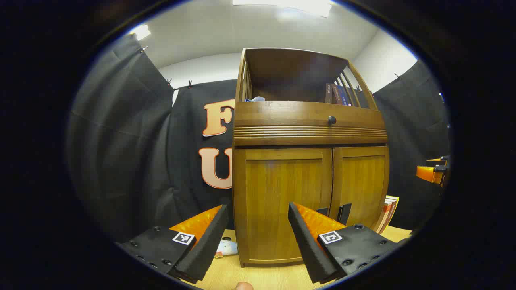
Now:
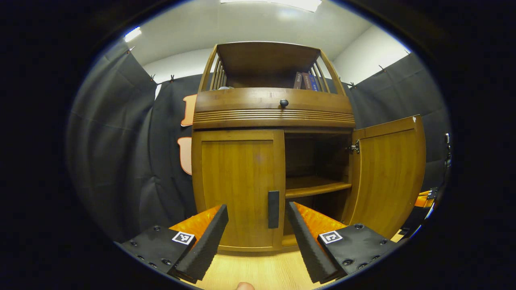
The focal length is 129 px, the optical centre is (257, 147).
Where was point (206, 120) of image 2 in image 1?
[250, 135]
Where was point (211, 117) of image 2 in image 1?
[256, 133]
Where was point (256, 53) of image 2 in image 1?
[285, 61]
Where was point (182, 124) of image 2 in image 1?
[204, 133]
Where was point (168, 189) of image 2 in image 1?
[187, 201]
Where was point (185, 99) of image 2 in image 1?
[206, 107]
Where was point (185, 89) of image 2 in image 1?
[204, 96]
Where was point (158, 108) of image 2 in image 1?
[176, 115]
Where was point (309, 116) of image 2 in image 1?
[352, 133]
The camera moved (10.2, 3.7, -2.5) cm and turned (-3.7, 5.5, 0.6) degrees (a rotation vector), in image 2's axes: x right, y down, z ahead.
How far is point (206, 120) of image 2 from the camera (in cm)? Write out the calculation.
In image 1: (250, 135)
Lens distortion: too large to triangulate
Estimated depth ≈ 35.9 cm
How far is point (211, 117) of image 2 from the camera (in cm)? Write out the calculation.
In image 1: (256, 133)
Lens distortion: too large to triangulate
Estimated depth ≈ 36.1 cm
